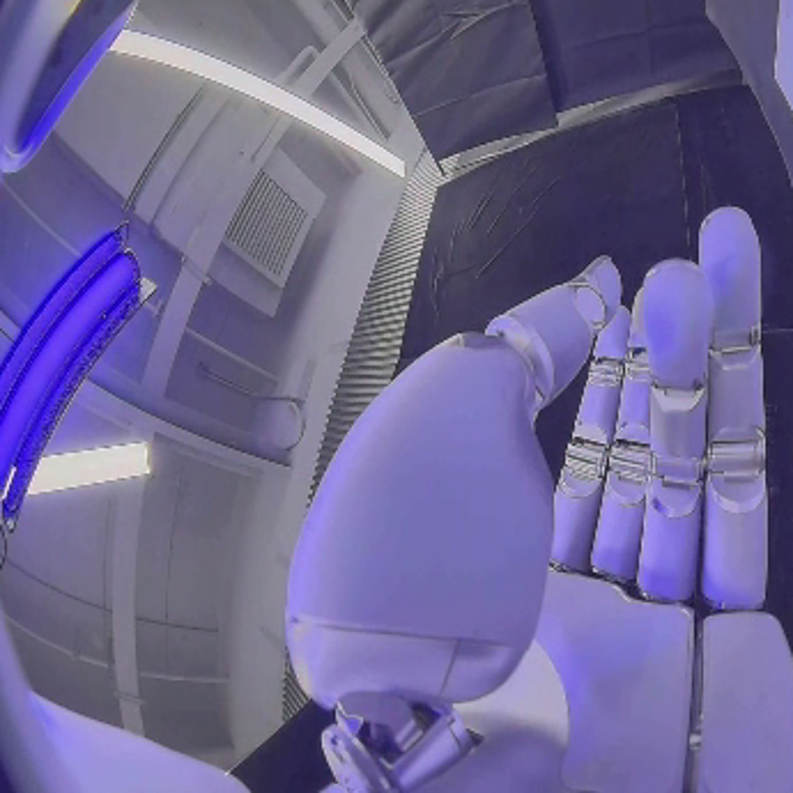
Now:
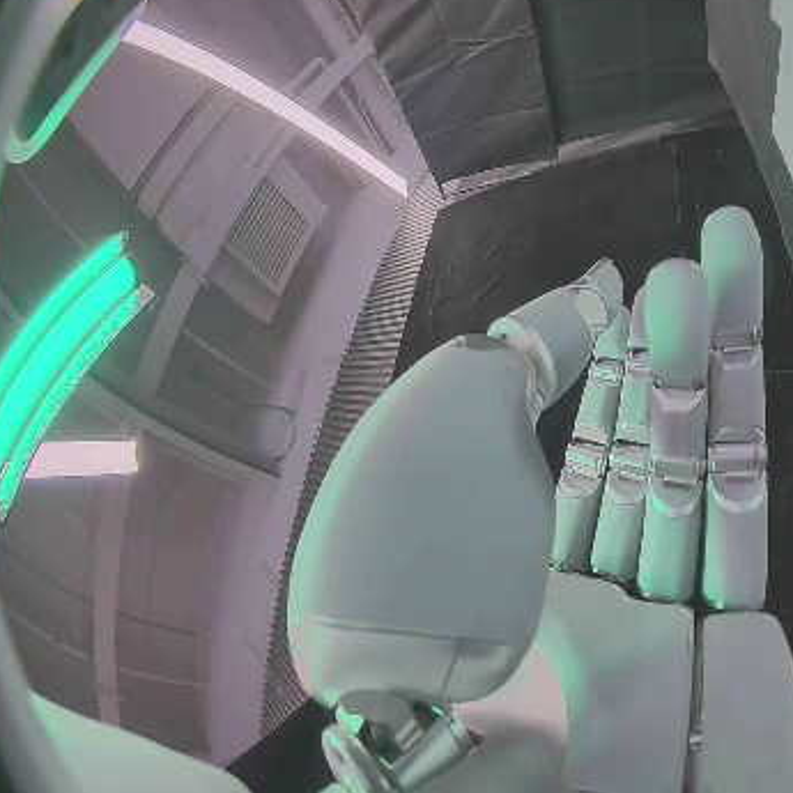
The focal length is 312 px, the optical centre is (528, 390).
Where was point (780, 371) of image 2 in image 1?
[790, 330]
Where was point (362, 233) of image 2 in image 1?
[362, 218]
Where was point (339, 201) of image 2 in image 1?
[337, 187]
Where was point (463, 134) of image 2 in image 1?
[459, 109]
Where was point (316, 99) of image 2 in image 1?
[309, 88]
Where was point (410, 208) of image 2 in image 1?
[409, 187]
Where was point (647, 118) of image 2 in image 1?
[646, 81]
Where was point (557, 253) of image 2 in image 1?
[560, 221]
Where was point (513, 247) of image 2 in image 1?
[516, 217]
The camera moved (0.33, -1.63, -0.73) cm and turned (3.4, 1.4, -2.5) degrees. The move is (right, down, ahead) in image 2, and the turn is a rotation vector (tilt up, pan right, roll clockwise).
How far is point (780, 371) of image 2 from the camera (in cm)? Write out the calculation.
In image 1: (790, 330)
Lens distortion: too large to triangulate
Depth ≈ 61.6 cm
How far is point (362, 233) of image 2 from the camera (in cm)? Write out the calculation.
In image 1: (362, 218)
Lens distortion: too large to triangulate
Depth ≈ 184.5 cm
